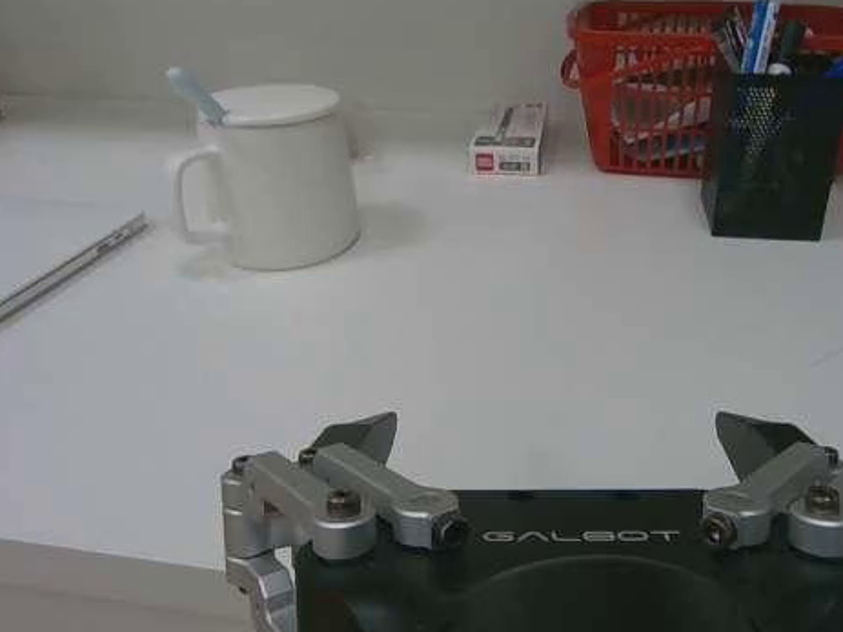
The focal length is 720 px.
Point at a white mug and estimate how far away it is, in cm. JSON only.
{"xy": [283, 203], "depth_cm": 42.4}
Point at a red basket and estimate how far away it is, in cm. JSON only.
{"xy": [641, 62], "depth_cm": 52.6}
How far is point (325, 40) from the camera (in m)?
0.748
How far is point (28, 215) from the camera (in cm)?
48.7
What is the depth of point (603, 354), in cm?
36.4
